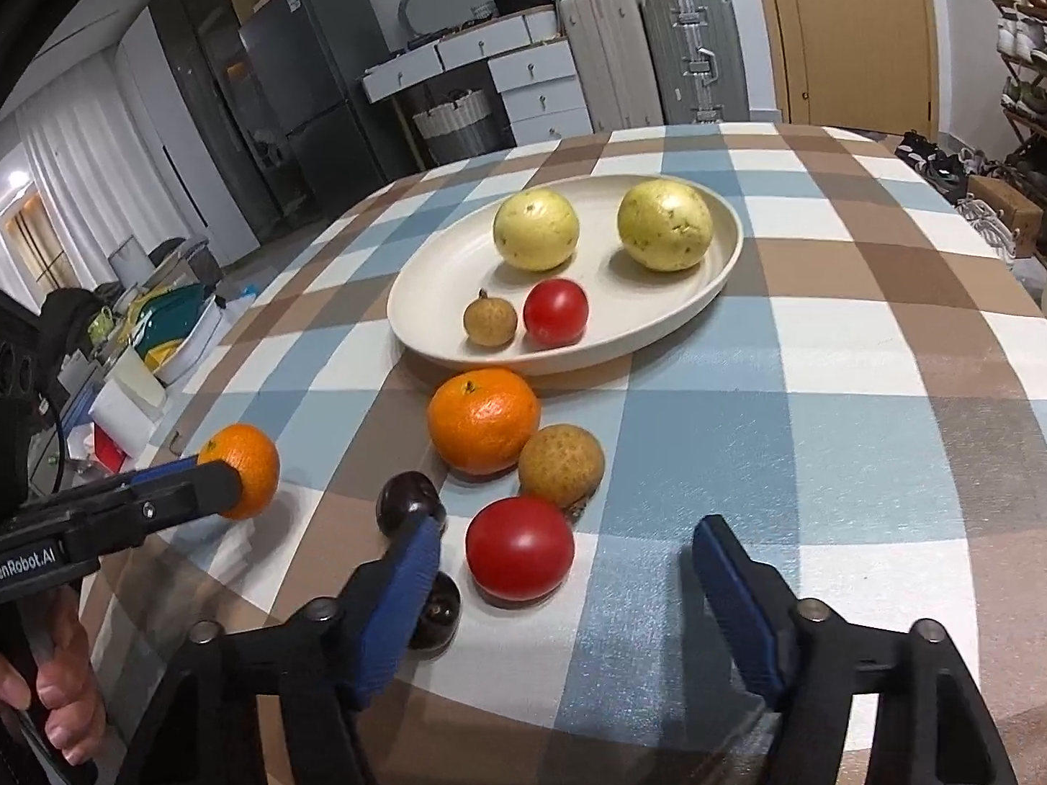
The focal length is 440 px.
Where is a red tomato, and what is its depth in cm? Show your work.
Pixel: (517, 544)
Endpoints: (467, 562), (573, 535)
Size in the image = sqrt((573 - 467)**2 + (562 - 535)**2) = 109 px
Real size ~ 3.1 cm
Distance from the camera = focal length * real size / size in the image = 440 * 3.1 / 109 = 12.5 cm
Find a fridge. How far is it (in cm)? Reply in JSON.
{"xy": [341, 132], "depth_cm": 177.8}
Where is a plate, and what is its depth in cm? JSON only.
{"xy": [637, 304], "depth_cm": 21.1}
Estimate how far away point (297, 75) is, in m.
1.489
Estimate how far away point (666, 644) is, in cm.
11.2
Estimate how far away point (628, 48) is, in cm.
131.0
